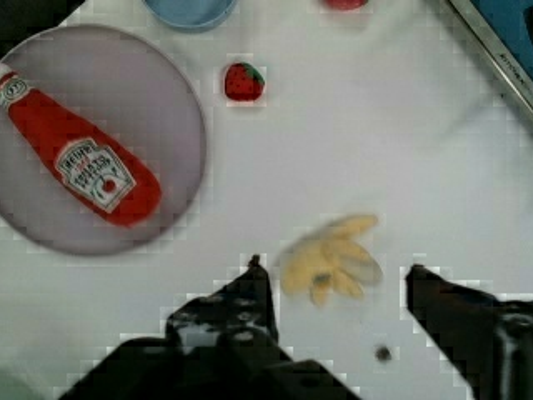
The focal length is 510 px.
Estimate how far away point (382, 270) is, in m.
0.590
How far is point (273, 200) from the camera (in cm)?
59.2
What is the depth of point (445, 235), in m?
0.591
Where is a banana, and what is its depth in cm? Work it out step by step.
Position in the image: (330, 259)
Edge pixels: (279, 272), (369, 253)
Span in pixels = sqrt((369 - 279)^2 + (272 - 253)^2) = 92 px
Physical span: about 10.5 cm
Distance = focal length * physical span / span in pixels = 510 * 10.5 / 92 = 58.2 cm
